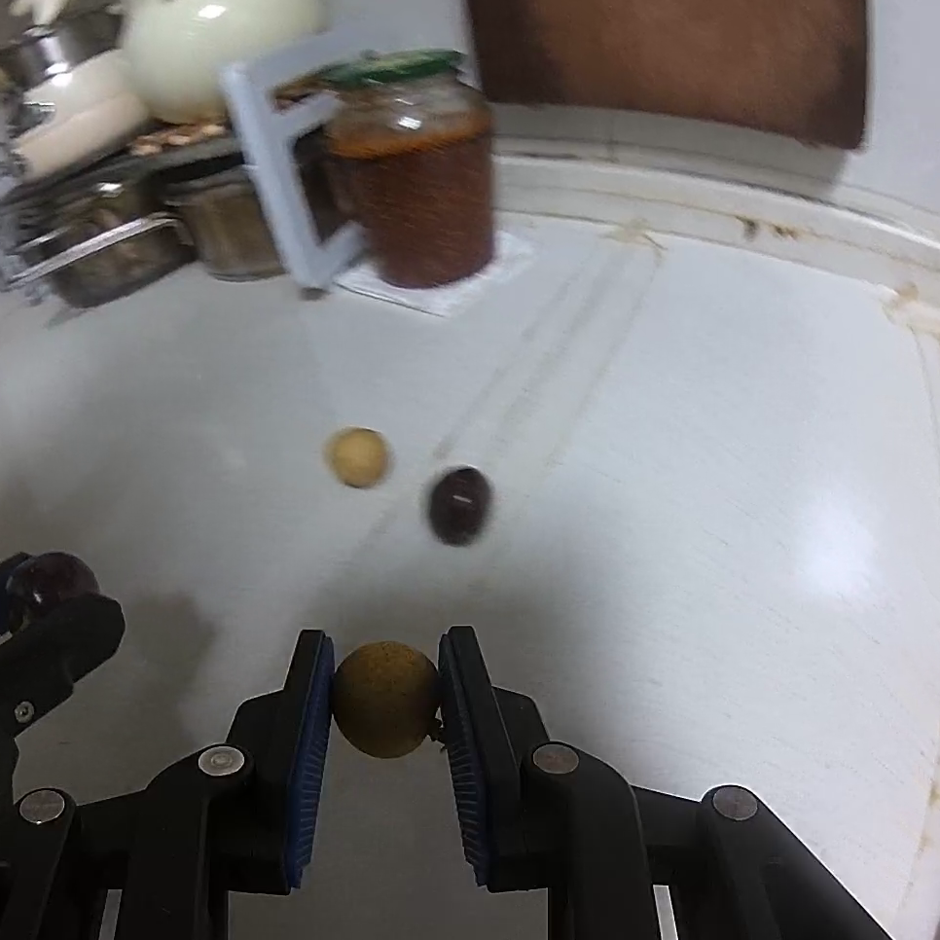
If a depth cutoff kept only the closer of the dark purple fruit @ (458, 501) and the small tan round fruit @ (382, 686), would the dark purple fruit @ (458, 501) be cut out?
Yes

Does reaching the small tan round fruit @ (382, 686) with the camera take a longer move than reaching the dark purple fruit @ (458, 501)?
No

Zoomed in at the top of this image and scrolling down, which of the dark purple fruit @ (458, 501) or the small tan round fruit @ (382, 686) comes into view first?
The dark purple fruit

